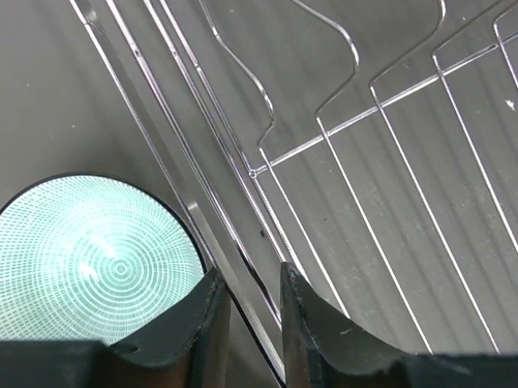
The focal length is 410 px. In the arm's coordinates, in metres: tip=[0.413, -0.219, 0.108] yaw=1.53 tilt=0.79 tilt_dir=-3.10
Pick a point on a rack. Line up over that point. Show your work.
Rack: at (498, 301)
Going straight down, the gripper lands at: (269, 240)
Gap right in the picture ≈ 0.131 m
Gap up in the picture ≈ -0.036 m
Picture right, in the arm's axes = (cos(yaw), sin(yaw)) = (cos(1.53), sin(1.53)) = (0.041, 0.999)
Picture up, in the arm's axes = (-sin(yaw), cos(yaw)) = (-0.999, 0.041)
Move = gap right * picture right + gap up * picture up = 0.131 * (0.041, 0.999) + (-0.036) * (-0.999, 0.041) = (0.041, 0.129) m
Target = tip + move = (0.413, -0.219) + (0.041, 0.129) = (0.454, -0.090) m
Distance to move = sqrt(0.041^2 + 0.129^2) = 0.135 m
Lined up before moving (within 0.02 m)? 0.135 >= 0.02, so no
